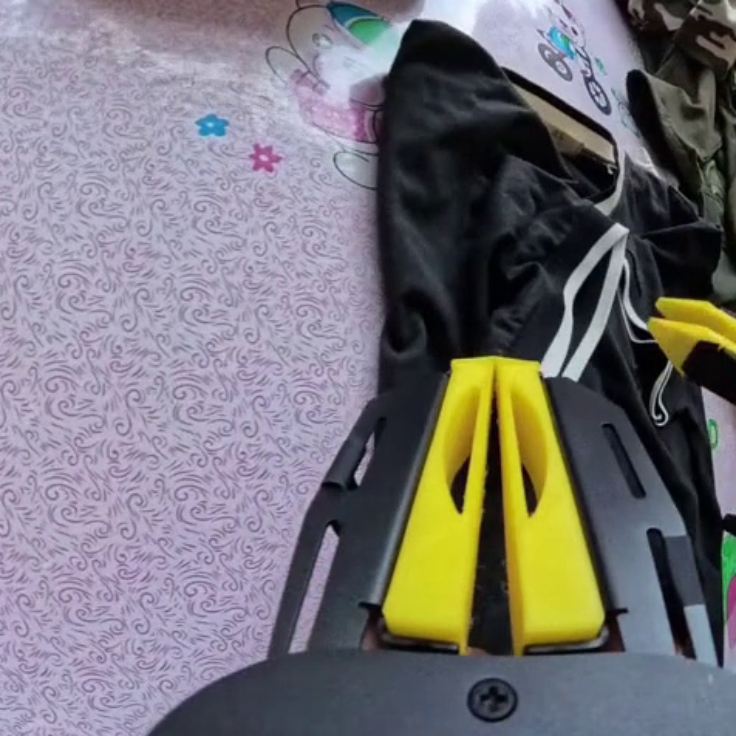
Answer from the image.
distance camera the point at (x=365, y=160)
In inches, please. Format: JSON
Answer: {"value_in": 9.6}
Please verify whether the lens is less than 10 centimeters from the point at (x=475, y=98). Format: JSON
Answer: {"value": false}
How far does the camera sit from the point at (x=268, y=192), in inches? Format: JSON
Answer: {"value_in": 8.4}
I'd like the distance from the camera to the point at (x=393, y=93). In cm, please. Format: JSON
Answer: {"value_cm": 23.3}
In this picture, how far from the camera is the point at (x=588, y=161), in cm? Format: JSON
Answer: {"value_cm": 34.0}
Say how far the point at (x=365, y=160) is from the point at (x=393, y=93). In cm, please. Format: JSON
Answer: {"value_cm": 4.5}
